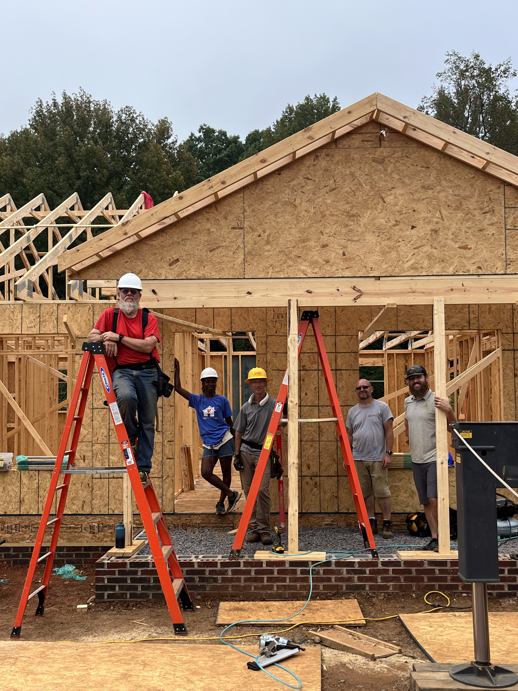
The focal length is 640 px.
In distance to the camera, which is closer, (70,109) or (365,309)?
(365,309)

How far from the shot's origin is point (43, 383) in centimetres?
1299

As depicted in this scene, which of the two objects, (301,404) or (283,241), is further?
(301,404)

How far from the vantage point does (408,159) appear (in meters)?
7.04

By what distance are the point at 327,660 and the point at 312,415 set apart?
4030 millimetres

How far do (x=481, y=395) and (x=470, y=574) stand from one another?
7.67 metres

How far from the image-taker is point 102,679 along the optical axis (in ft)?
14.3

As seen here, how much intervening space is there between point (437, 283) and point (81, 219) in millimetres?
8118

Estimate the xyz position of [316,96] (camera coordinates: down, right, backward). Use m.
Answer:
(-14.91, 3.43, -38.47)

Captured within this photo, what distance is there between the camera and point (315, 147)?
6.97 m

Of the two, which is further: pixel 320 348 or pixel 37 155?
pixel 37 155

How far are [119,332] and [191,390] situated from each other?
6.50 metres

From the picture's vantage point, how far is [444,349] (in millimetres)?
6691

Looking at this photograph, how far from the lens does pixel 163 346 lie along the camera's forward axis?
836cm

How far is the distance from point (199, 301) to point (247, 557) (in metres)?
2.74

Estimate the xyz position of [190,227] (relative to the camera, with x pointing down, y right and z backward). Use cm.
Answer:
(-130, -76, -711)

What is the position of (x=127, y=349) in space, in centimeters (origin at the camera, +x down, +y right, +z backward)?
(4, -113, -553)

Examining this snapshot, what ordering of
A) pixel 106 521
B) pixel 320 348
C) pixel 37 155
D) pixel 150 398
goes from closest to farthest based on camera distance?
pixel 150 398
pixel 320 348
pixel 106 521
pixel 37 155

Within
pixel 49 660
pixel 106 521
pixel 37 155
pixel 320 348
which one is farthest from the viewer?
pixel 37 155

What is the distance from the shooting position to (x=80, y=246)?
691cm

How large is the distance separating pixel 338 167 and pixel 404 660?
4.87 metres

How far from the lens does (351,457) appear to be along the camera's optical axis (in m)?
6.45

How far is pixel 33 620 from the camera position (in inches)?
237
